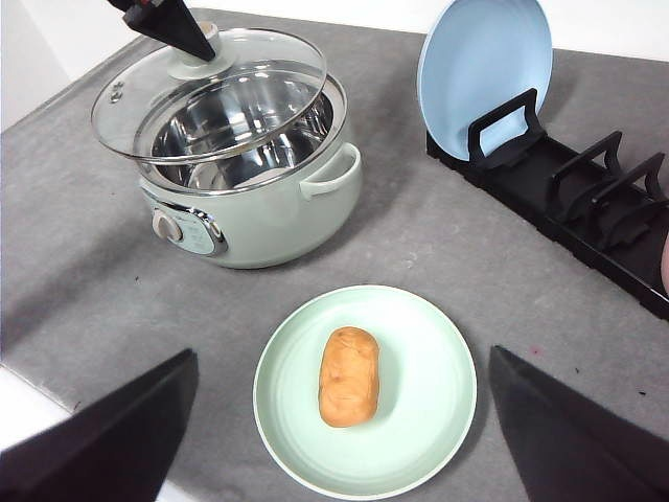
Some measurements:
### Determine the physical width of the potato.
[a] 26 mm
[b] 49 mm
b

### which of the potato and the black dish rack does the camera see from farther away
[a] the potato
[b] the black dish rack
b

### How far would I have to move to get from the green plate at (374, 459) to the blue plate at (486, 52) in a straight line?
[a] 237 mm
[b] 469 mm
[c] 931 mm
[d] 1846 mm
b

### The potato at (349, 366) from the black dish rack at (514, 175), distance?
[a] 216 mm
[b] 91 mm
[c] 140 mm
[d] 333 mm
d

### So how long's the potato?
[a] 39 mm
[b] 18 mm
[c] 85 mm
c

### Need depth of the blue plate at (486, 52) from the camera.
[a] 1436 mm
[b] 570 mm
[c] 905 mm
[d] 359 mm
b

